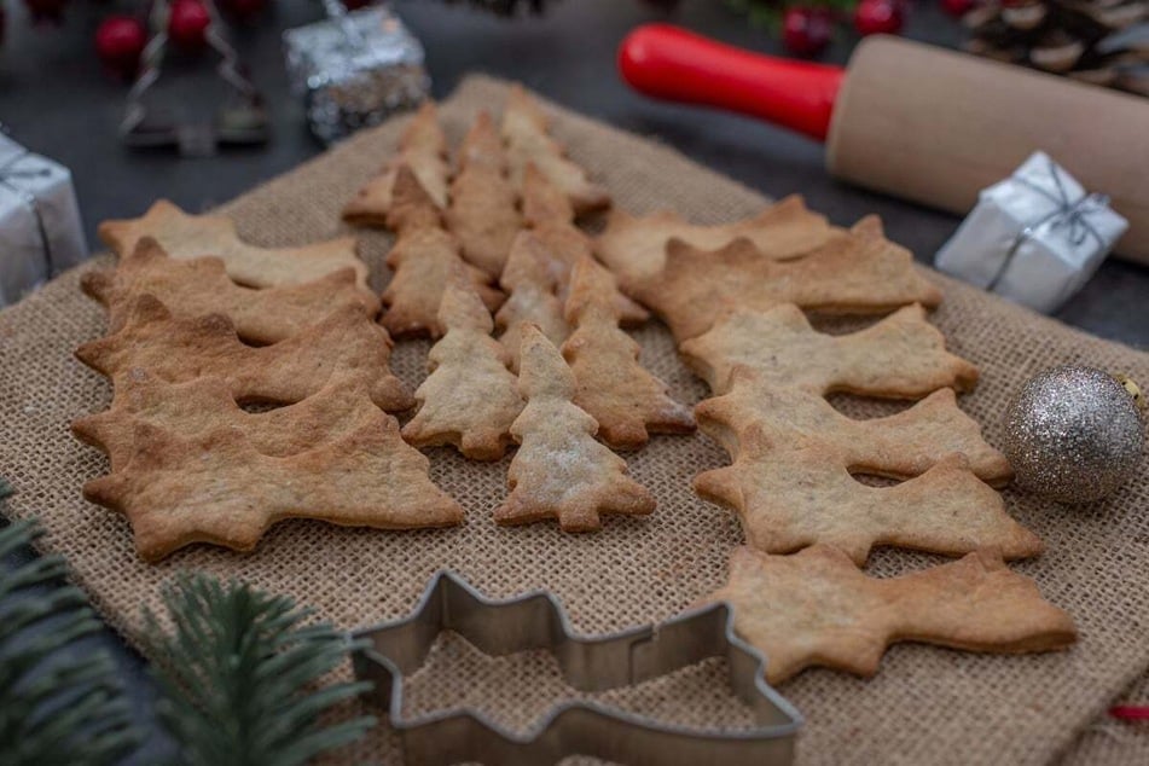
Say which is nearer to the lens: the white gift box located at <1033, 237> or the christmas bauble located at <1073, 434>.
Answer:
the christmas bauble
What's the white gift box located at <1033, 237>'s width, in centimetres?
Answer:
3.3 cm
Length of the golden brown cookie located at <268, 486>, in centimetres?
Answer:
7.6 cm
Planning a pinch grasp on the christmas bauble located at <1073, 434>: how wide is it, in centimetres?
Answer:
2.9 cm
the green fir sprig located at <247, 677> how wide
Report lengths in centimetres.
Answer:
4.5 cm
